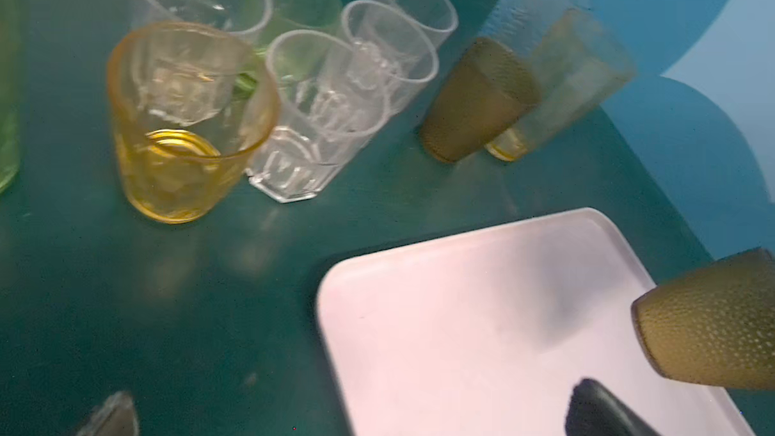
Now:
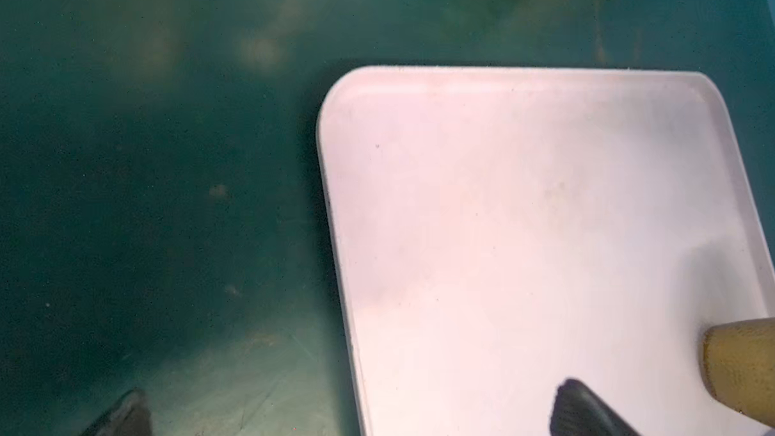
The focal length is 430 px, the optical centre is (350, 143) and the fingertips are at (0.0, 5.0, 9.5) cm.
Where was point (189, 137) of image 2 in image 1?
[224, 340]
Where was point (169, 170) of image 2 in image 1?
[212, 369]
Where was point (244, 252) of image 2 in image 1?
[275, 423]
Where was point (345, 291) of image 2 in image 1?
out of view
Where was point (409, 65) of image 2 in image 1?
[375, 251]
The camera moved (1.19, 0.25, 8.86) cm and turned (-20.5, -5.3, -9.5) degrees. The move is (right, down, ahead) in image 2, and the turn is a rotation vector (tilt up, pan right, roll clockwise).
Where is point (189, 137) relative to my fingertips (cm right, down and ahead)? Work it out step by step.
Match in image 1: (224, 340)
Lens distortion: small
Corrected for the turn = (224, 340) rotated by (20.5, 5.3, 9.5) degrees = (259, 155)
Shift in x = 259 - 189 = 70 px
Pixels from centre = 259 - 350 = -91 px
Depth = (focal length * move right - pixels from centre * move ahead) / shift = (430 * 1.19 - (-91) * 8.86) / 70 = (511.7 - (-806.26)) / 70 = 1317.96 / 70 = 18.8 cm
Right of the camera = (x - centre x) * depth / focal length = (189 - 350) * 18.8 / 430 = -7.0 cm
Down from the camera = (y - centre y) * depth / focal length = (137 - 143) * 18.8 / 430 = -0.3 cm
From the fingertips = (right, down, depth) - fingertips = (-7.0, -0.3, 18.8) - (0.0, 5.0, 9.5) = (-7.0, -5.3, 9.3) cm
Between the fingers? no
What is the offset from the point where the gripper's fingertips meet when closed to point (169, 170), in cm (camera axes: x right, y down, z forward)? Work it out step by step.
Match in image 1: (212, 369)
Lens distortion: small
Corrected for the turn = (212, 369) rotated by (20.5, 5.3, 9.5) degrees = (247, 176)
Shift in x = 247 - 169 = 78 px
Pixels from centre = 247 - 350 = -103 px
Depth = (focal length * move right - pixels from centre * move ahead) / shift = (430 * 1.19 - (-103) * 8.86) / 78 = (511.7 - (-912.58)) / 78 = 1424.28 / 78 = 18.3 cm
Right of the camera = (x - centre x) * depth / focal length = (169 - 350) * 18.3 / 430 = -7.7 cm
Down from the camera = (y - centre y) * depth / focal length = (170 - 143) * 18.3 / 430 = 1.1 cm
From the fingertips = (right, down, depth) - fingertips = (-7.7, 1.1, 18.3) - (0.0, 5.0, 9.5) = (-7.7, -3.9, 8.8) cm
Between the fingers? no
